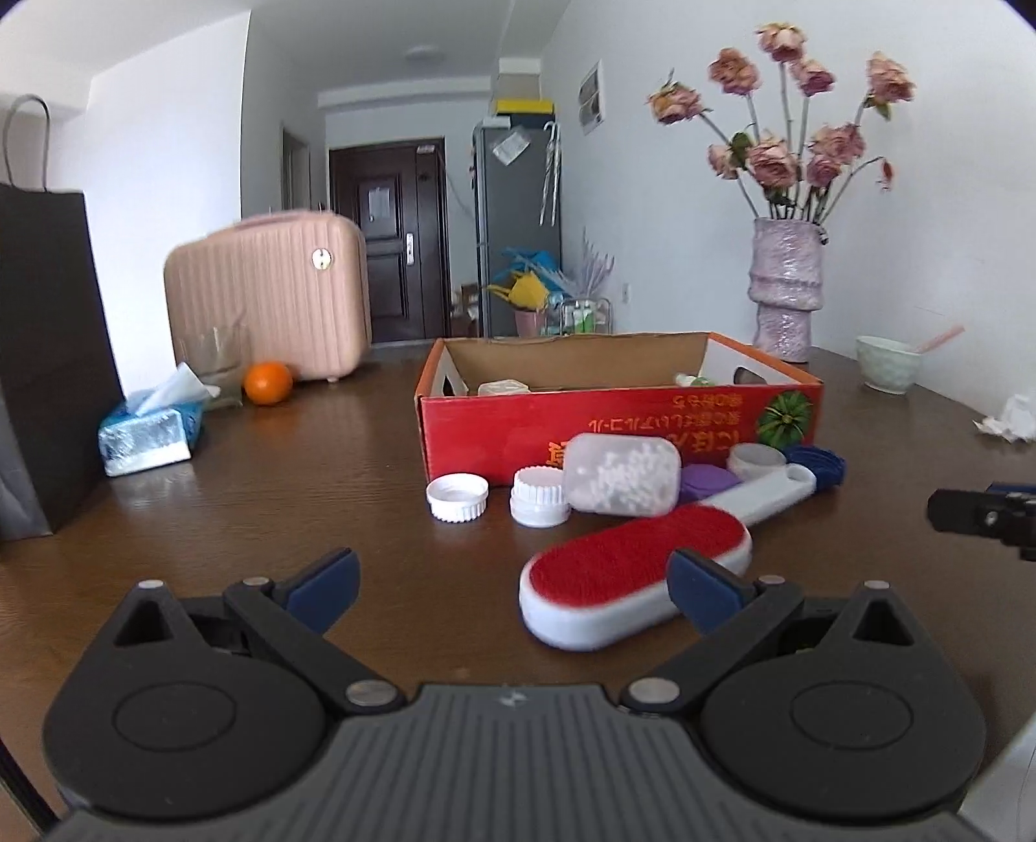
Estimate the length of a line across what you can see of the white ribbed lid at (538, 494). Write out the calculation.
Real span ≈ 4.2 cm
Edges: (537, 466), (541, 528)
Apparent span = sqrt((541 - 537)^2 + (528 - 466)^2) = 62 px
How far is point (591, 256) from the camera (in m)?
2.510
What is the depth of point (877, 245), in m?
0.650
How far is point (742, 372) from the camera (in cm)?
47.6
